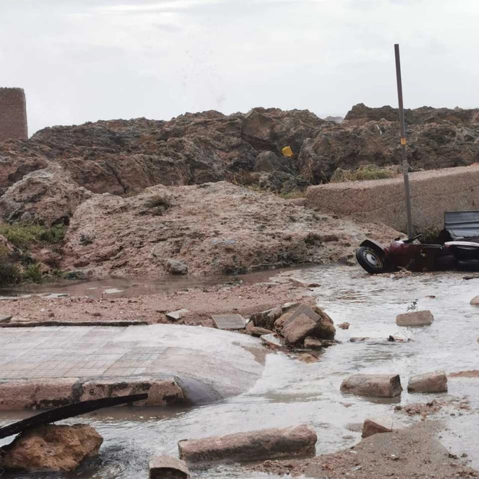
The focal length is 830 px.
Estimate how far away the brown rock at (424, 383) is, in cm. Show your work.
Edges: (407, 383), (447, 381)
Actual span ~ 25.7 cm
Span in the image = sqrt((447 - 407)**2 + (383 - 381)**2) = 40 px
Depth = focal length * actual span / span in the image = 830 * 25.7 / 40 = 533.3 cm
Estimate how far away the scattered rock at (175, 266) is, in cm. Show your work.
Edges: (163, 264), (188, 268)
Actual span ~ 31.7 cm
Span in the image = sqrt((188 - 163)**2 + (268 - 264)**2) = 25 px
Depth = focal length * actual span / span in the image = 830 * 31.7 / 25 = 1052.4 cm
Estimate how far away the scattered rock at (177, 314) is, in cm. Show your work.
Edges: (166, 318), (189, 311)
Actual span ~ 21.7 cm
Span in the image = sqrt((189 - 166)**2 + (318 - 311)**2) = 24 px
Depth = focal length * actual span / span in the image = 830 * 21.7 / 24 = 750.5 cm
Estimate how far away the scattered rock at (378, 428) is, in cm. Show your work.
Edges: (361, 436), (392, 429)
Actual span ~ 17.4 cm
Span in the image = sqrt((392 - 361)**2 + (436 - 429)**2) = 32 px
Depth = focal length * actual span / span in the image = 830 * 17.4 / 32 = 451.3 cm
